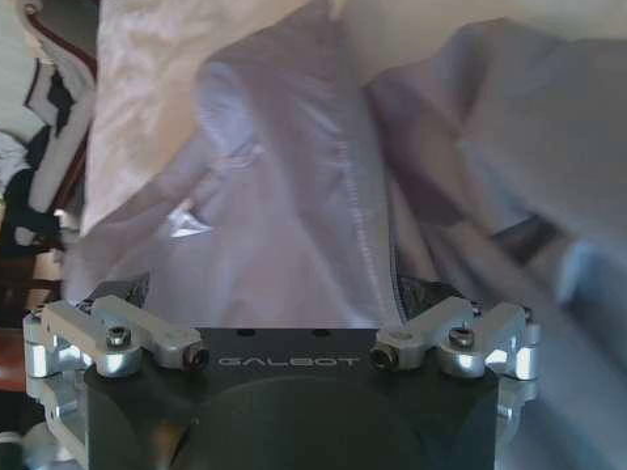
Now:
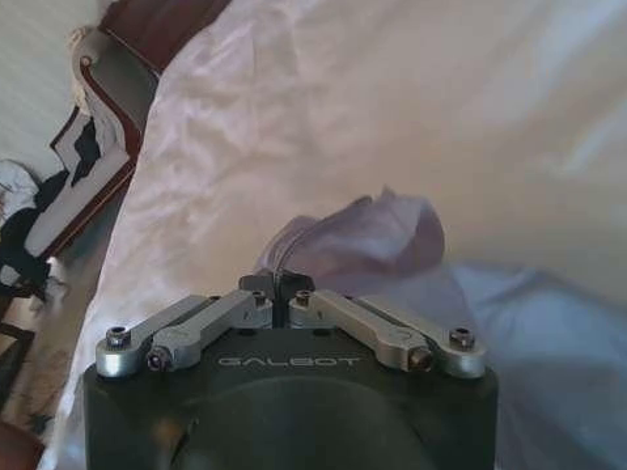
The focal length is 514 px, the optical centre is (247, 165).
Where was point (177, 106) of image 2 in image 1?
[119, 25]
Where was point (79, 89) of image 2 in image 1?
[32, 40]
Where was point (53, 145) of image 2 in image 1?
[26, 104]
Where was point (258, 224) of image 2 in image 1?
[192, 97]
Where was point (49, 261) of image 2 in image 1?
[56, 213]
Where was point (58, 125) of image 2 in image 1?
[25, 82]
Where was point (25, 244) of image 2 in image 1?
[29, 203]
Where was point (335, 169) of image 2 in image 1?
[243, 29]
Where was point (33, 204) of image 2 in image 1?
[26, 165]
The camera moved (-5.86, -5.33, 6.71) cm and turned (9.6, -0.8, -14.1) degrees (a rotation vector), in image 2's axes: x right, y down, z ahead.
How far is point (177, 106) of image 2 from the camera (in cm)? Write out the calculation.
Match in image 1: (119, 25)
Lens distortion: small
With the camera's turn undone = (119, 25) rotated by (-9.6, 0.8, 14.1) degrees = (157, 89)
Parallax in x = 157 − 177 = -20 px
Pixels from centre = 157 − 247 = -90 px
Depth = (focal length × move right − pixels from centre × move ahead) / parallax = (514 × (-5.86) − (-90) × 6.71) / (-20) = (-3012.04 − (-603.9)) / (-20) = -2408.14 / (-20) = 120.4 cm
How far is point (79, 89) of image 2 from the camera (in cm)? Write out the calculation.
Match in image 1: (32, 40)
Lens distortion: small
With the camera's turn undone = (32, 40) rotated by (-9.6, 0.8, 14.1) degrees = (72, 83)
Parallax in x = 72 − 79 = -7 px, too small to triangulate
Depth by eye ≈ 295.6 cm
